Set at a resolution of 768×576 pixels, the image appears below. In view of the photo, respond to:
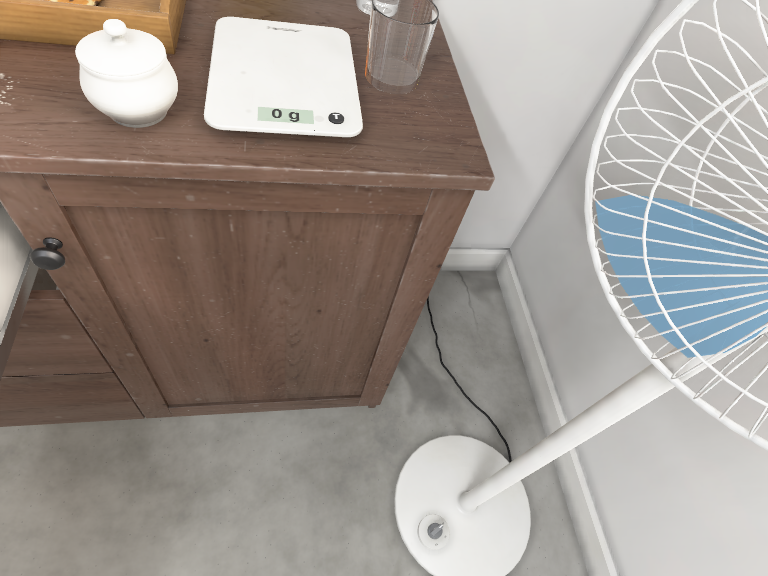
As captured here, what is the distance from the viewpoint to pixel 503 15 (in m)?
0.889

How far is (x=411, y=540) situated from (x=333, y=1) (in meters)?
1.050

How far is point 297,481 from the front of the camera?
3.625ft

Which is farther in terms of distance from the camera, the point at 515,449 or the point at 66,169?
the point at 515,449

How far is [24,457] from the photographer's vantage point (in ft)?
3.410

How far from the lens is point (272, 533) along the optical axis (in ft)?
3.404

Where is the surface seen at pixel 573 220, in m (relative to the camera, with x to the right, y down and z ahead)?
(0.459, -0.164, 1.169)

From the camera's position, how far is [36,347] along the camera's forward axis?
2.494 feet

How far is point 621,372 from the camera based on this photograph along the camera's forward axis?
39.64 inches

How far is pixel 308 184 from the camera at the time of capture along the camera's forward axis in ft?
1.788

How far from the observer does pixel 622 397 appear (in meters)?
0.575

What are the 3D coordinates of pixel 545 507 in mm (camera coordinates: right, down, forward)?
(391, 531, 1166)

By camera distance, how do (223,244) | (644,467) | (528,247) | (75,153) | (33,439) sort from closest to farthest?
(75,153)
(223,244)
(644,467)
(33,439)
(528,247)

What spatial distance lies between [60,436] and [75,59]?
873 mm

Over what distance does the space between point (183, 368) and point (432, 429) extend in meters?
0.633

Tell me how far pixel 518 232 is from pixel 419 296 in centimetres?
76.9

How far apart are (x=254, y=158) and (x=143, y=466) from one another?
869 mm

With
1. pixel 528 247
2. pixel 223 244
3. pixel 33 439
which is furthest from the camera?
pixel 528 247

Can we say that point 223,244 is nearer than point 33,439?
Yes

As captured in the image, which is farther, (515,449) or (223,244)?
(515,449)

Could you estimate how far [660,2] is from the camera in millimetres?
897

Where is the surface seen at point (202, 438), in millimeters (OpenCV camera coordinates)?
(-422, 350, 1123)

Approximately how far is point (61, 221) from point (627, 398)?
684mm
